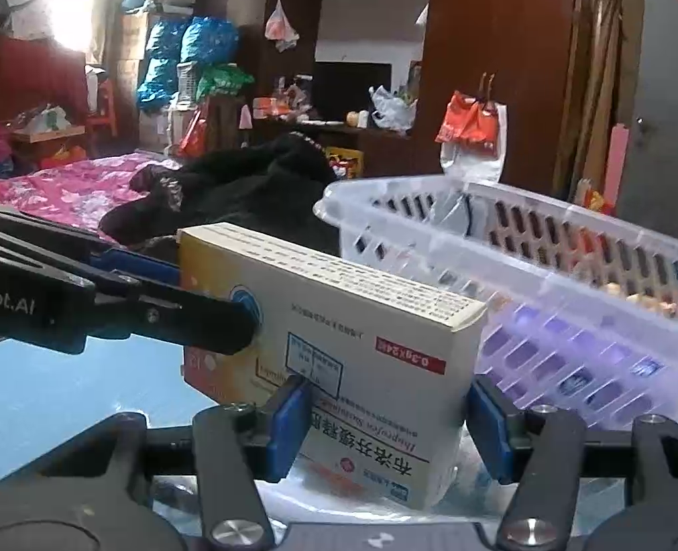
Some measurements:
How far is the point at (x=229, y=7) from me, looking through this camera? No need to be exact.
3.1 metres

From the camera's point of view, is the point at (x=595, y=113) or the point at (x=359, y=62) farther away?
the point at (x=359, y=62)

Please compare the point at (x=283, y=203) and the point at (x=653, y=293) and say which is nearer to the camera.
the point at (x=653, y=293)

